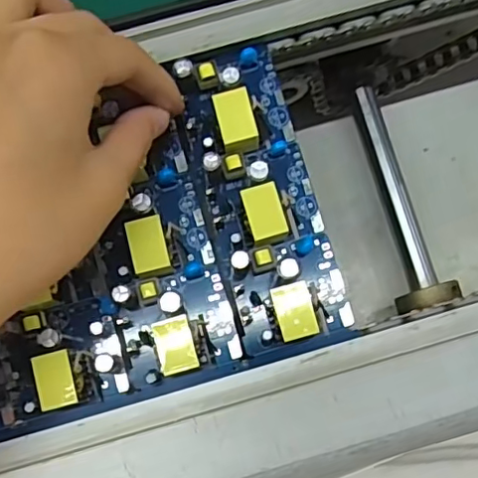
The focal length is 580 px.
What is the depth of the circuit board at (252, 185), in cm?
24.1
